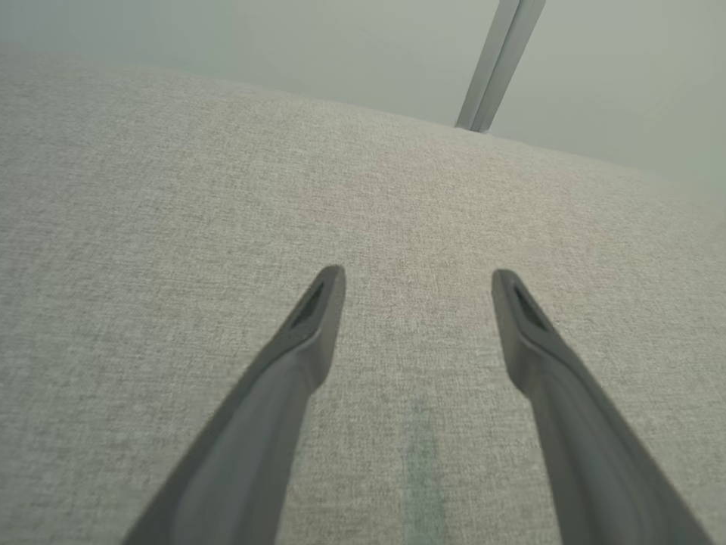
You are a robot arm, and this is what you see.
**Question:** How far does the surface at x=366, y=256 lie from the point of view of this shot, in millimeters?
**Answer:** ~178 mm

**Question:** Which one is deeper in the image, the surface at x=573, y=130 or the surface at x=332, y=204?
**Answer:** the surface at x=573, y=130

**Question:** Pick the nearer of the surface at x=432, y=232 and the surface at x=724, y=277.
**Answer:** the surface at x=432, y=232

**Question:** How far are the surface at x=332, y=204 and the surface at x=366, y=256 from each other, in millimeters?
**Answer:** ~40 mm

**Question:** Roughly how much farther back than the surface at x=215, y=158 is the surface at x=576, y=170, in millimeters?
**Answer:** ~83 mm

